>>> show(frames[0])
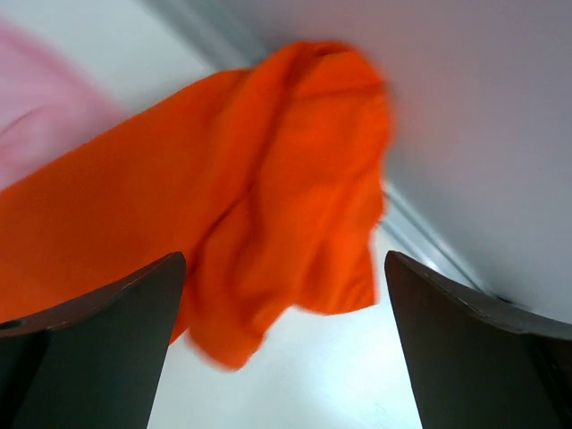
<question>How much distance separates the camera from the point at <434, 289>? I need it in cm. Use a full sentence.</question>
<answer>The point at <434, 289> has a depth from the camera of 10.2 cm.</answer>
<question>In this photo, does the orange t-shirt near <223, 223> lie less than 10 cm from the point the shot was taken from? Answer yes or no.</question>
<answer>no</answer>
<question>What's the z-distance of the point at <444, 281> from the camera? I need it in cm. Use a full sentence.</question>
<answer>The distance between the lens and the point at <444, 281> is 10.8 cm.</answer>
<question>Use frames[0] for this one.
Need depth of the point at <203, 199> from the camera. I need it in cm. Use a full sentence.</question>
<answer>Seen from the camera, the point at <203, 199> lies at a depth of 24.8 cm.</answer>
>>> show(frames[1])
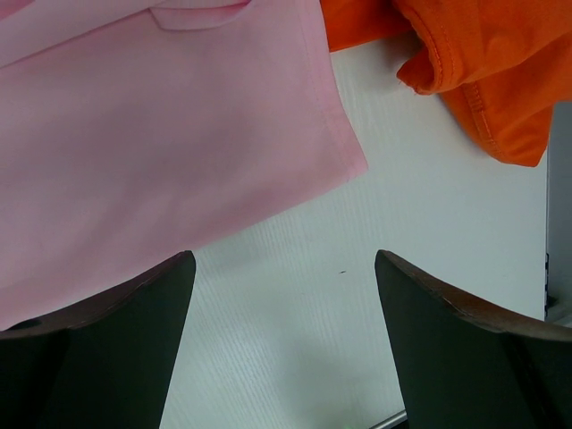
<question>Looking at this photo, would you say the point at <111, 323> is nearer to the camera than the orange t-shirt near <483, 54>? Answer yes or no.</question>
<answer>yes</answer>
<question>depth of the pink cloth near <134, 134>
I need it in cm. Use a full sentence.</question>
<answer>From where the picture was taken, the pink cloth near <134, 134> is about 20.7 cm away.</answer>
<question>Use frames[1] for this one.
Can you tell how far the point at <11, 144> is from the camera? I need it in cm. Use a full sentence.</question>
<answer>The point at <11, 144> has a depth from the camera of 19.0 cm.</answer>
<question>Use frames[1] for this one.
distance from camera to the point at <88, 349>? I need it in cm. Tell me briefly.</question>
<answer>The camera depth at the point at <88, 349> is 7.3 cm.</answer>
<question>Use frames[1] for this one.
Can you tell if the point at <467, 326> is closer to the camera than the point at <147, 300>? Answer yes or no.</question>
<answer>yes</answer>
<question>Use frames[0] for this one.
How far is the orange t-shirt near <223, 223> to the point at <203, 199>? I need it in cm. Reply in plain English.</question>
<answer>Straight-line distance, the orange t-shirt near <223, 223> to the point at <203, 199>: 2.3 cm.</answer>
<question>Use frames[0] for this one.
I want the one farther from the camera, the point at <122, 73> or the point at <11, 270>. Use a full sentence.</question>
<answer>Of the point at <122, 73> and the point at <11, 270>, the one with the larger depth is the point at <122, 73>.</answer>
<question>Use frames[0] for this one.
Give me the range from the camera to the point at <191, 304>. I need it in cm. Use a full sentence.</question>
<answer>The estimated depth of the point at <191, 304> from the camera is 24.5 cm.</answer>
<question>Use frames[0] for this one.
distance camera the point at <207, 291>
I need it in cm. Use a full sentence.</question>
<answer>Relative to the camera, the point at <207, 291> sits at a depth of 24.1 cm.</answer>
